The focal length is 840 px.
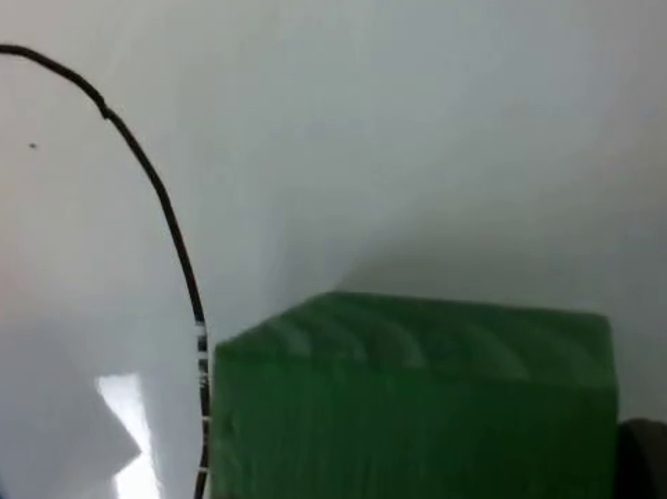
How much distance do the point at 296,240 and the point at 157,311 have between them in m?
0.031

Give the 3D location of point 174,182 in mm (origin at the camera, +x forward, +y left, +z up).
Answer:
(159, 30, 13)

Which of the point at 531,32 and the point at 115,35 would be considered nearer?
the point at 531,32

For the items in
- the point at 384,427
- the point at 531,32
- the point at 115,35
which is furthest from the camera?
the point at 115,35

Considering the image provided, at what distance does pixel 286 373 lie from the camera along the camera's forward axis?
0.332ft

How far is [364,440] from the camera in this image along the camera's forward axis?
0.323 feet

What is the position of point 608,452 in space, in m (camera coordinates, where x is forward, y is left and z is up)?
(0.093, -0.030, -0.022)

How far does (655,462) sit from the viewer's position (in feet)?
0.337

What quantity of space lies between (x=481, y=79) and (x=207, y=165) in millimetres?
52

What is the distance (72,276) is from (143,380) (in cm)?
2.5

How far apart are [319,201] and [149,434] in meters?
0.057

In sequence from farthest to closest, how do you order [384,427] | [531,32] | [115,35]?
[115,35], [531,32], [384,427]

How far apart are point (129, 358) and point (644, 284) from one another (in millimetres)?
95

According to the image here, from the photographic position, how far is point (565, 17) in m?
0.137

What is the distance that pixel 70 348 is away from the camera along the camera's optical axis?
16.8 cm

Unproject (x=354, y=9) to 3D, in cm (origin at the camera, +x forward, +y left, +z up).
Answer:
(14.7, -0.4, 4.2)

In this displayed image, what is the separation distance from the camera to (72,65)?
0.537ft

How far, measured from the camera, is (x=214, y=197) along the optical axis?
0.515 ft

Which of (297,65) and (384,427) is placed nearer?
(384,427)

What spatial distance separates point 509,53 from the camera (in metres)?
0.140

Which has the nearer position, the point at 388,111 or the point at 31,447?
the point at 388,111

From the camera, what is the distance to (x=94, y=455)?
16.8 centimetres
